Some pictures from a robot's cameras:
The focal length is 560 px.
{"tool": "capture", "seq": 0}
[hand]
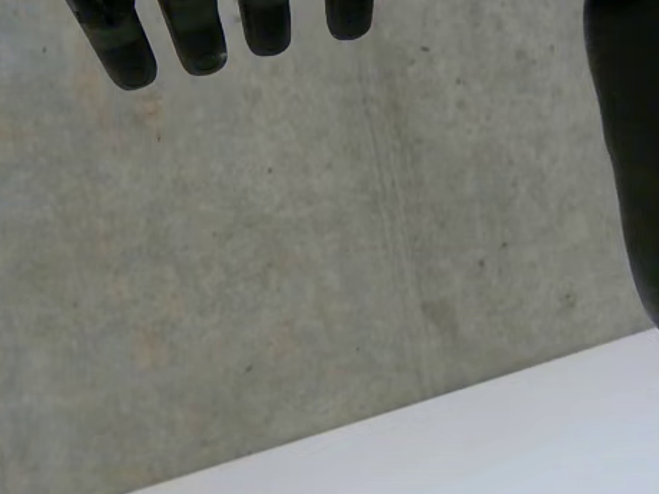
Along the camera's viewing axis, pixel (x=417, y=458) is 22.4 inches out.
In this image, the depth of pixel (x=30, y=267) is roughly 24.1 inches.
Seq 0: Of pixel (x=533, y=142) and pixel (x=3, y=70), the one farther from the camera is pixel (x=533, y=142).
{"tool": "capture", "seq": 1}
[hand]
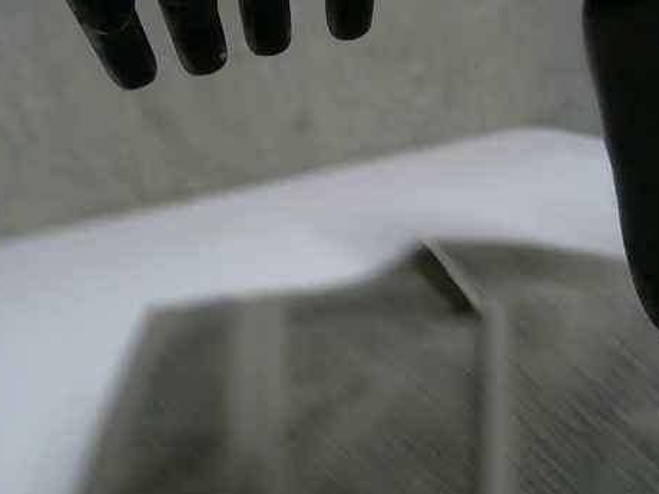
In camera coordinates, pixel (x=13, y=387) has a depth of 14.5 inches.
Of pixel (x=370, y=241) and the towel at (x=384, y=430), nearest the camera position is the towel at (x=384, y=430).
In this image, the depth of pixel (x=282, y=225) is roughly 23.8 inches.
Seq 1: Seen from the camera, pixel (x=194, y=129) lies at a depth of 27.7 inches.
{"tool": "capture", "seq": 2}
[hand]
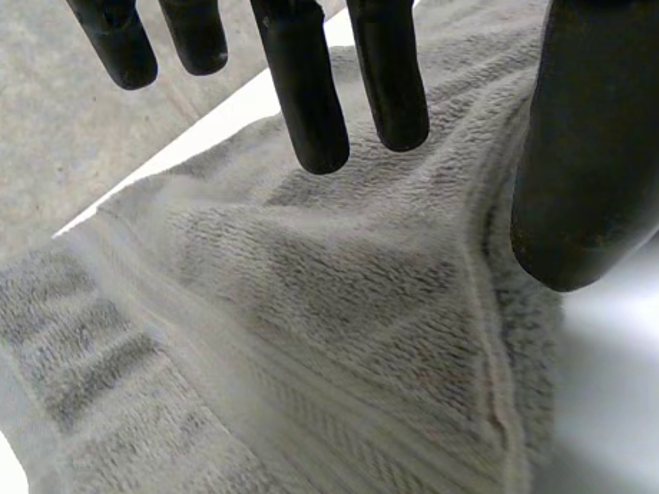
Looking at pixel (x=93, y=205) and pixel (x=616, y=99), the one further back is pixel (x=93, y=205).
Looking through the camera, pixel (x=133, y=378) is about 9.1 inches away.
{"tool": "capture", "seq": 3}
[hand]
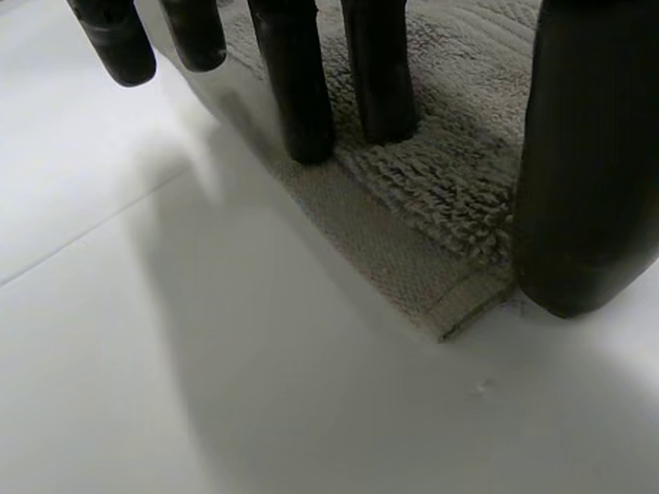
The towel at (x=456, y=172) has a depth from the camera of 5.1 inches.
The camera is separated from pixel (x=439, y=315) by 4.2 inches.
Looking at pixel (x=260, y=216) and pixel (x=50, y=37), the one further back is pixel (x=50, y=37).
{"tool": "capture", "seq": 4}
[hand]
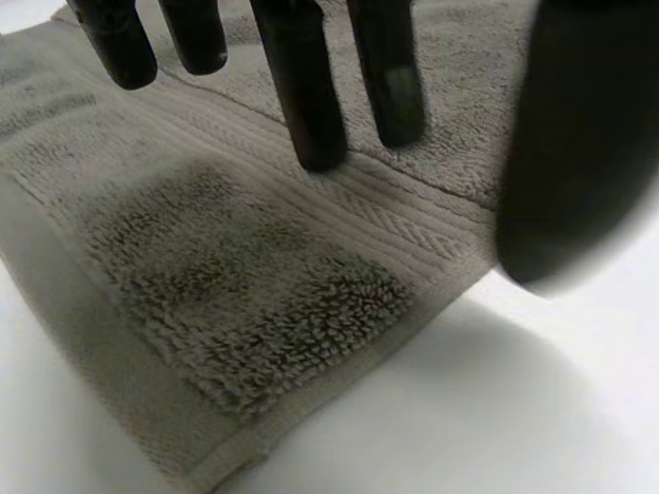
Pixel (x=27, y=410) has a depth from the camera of 5.3 inches.
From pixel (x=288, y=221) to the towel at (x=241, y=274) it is 0.9 inches.
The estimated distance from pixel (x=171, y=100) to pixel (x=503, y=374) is 7.6 inches.
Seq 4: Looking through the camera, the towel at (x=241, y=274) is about 6.0 inches away.
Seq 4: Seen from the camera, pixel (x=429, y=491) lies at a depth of 4.0 inches.
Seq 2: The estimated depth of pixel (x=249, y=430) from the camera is 7.1 inches.
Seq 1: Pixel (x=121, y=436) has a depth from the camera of 12.0 inches.
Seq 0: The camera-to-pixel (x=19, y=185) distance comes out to 23.7 inches.
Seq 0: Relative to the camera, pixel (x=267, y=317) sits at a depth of 26.1 inches.
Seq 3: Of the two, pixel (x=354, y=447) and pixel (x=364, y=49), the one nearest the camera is pixel (x=354, y=447).
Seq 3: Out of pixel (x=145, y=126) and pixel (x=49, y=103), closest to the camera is pixel (x=145, y=126).
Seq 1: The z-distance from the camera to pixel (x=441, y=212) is 23.3 inches.
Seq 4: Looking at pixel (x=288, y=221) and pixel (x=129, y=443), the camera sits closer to pixel (x=129, y=443).
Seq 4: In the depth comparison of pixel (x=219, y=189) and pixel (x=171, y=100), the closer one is pixel (x=219, y=189).
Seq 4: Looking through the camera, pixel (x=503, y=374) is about 4.6 inches away.
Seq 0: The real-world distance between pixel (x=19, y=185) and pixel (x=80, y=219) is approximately 2.7 inches.
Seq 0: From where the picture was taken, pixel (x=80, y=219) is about 24.3 inches away.
